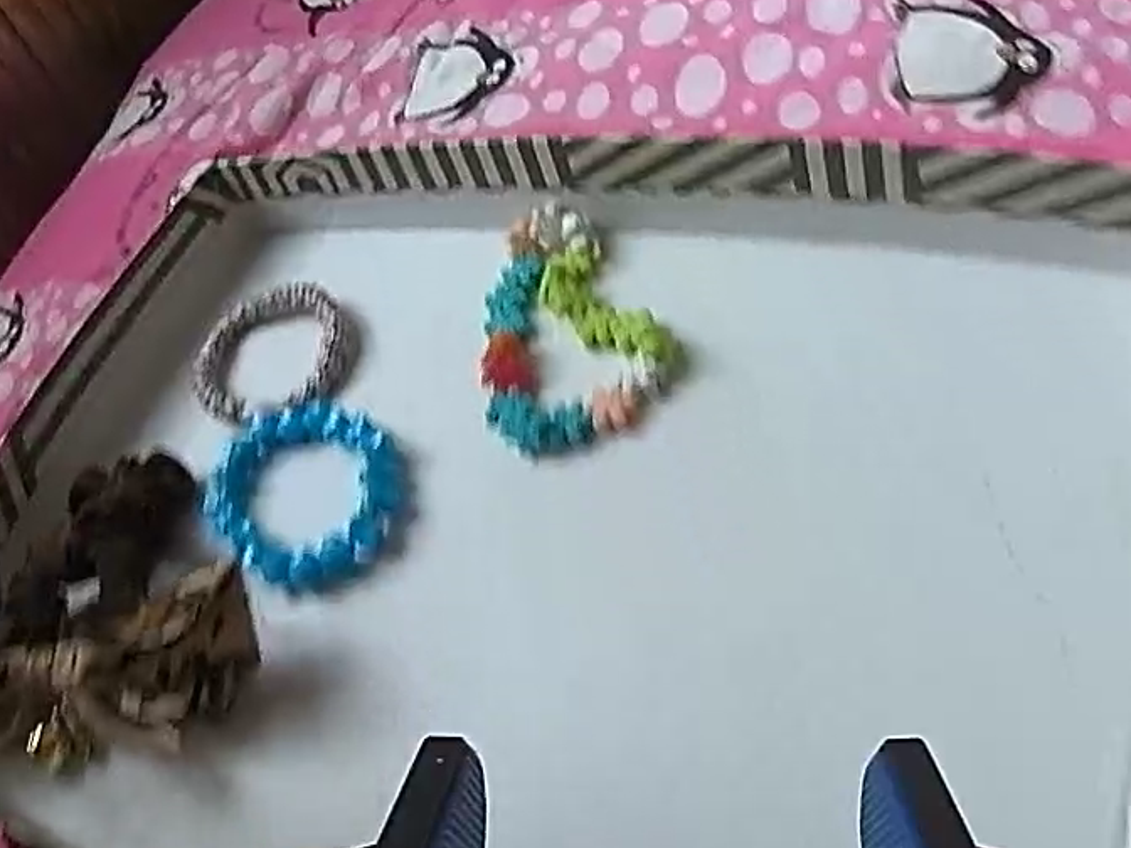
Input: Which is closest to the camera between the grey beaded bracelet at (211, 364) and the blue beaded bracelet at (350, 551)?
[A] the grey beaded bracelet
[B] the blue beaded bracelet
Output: B
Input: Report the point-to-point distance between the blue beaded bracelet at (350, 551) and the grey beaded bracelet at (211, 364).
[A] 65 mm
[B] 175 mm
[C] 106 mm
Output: C
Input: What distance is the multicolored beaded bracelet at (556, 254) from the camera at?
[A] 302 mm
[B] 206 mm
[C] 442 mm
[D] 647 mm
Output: A
